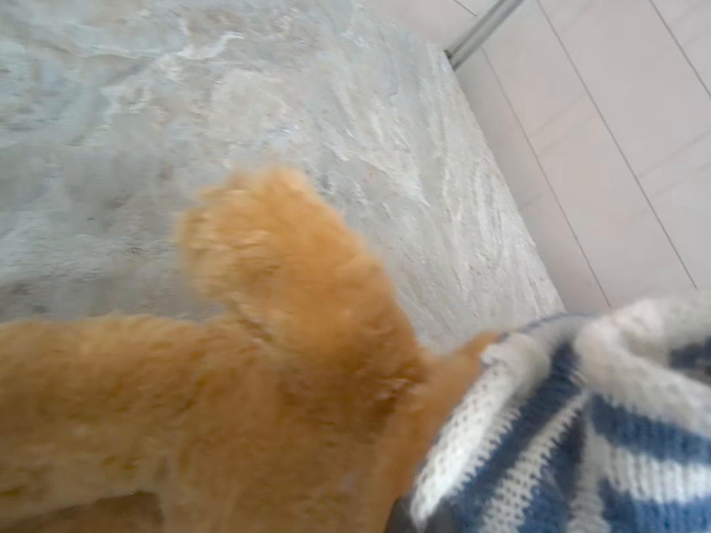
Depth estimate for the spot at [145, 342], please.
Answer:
about 6.1 inches
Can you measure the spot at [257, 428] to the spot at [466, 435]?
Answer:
about 3.1 inches
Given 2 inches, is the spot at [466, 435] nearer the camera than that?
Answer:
no
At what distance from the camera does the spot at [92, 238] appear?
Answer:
about 11.4 inches
